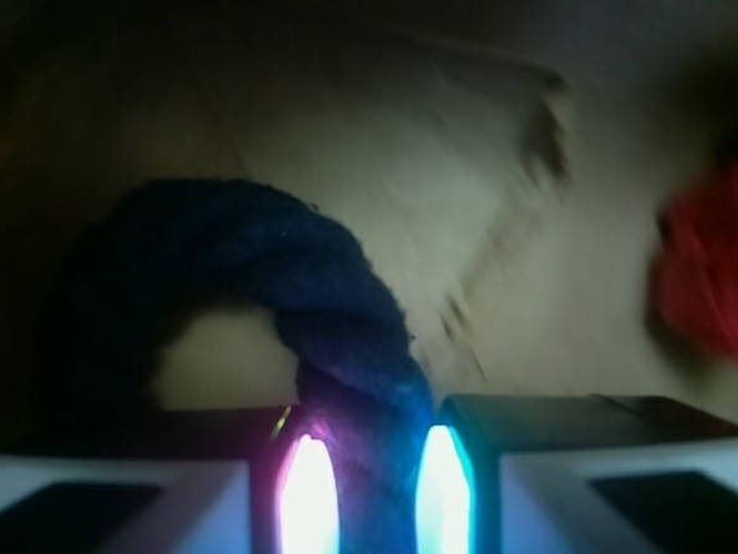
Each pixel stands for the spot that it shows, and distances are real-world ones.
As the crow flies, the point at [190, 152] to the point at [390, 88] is 4.5 cm.
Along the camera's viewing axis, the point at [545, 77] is 9.1 cm out.
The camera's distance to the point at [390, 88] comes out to 9.0 cm.
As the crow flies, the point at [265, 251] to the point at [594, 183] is 7.4 cm.
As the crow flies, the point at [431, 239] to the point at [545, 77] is 4.5 cm.
